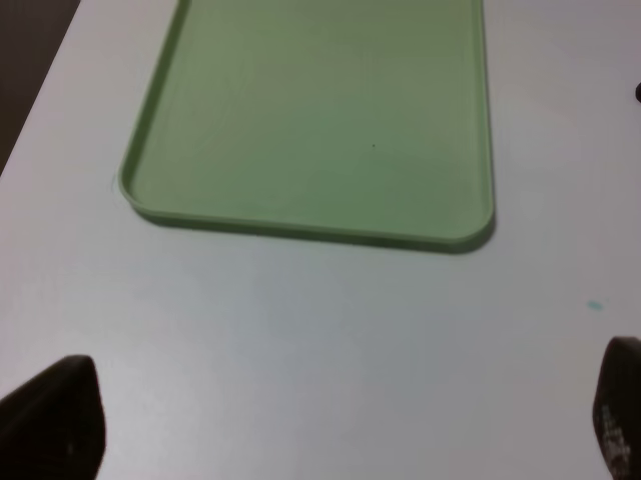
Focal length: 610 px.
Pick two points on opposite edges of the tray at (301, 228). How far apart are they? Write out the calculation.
True span ~ 27.0 cm
Edge pixels: (136, 126), (489, 126)
Apparent span = 489 - 136 = 353 px
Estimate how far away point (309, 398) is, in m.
0.365
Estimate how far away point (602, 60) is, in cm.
52.4
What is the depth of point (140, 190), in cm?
44.3
